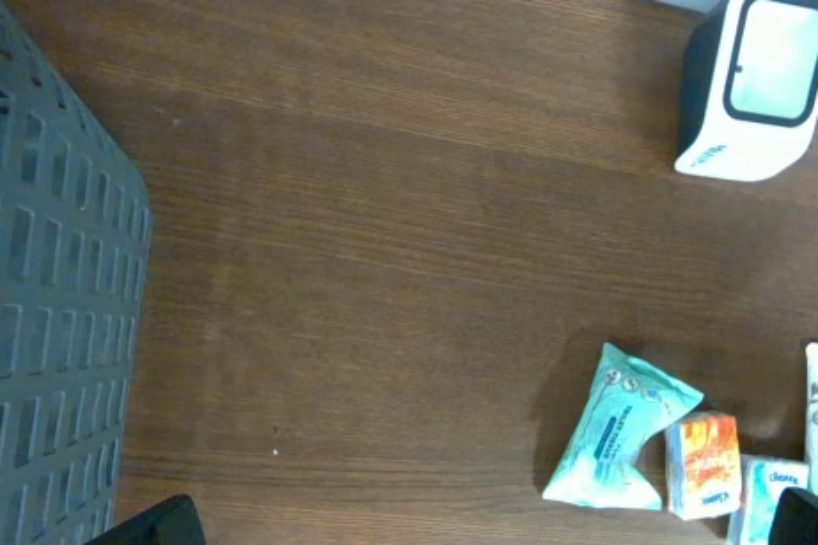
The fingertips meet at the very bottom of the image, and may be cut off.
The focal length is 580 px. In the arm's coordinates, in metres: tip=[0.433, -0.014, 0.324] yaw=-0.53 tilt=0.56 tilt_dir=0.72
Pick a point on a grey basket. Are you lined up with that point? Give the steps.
Grey basket: pixel (34, 192)
Spot straight below the gripper: (401, 399)
Offset right in the picture ≈ -0.150 m
Offset up in the picture ≈ 0.090 m
Picture right, in the arm's axes = (cos(yaw), sin(yaw)) = (cos(-0.53), sin(-0.53)) = (0.863, -0.506)
Picture up, in the arm's axes = (-sin(yaw), cos(yaw)) = (0.506, 0.863)
Move = offset right × picture right + offset up × picture up = -0.150 × (0.863, -0.506) + 0.090 × (0.506, 0.863) = (-0.084, 0.154) m
Goal = tip + move = (0.433, -0.014) + (-0.084, 0.154) = (0.349, 0.140) m
Length of the move = √((-0.084)² + 0.154²) = 0.175 m
Lined up (within 0.02 m)? 0.175 ≥ 0.02, so no
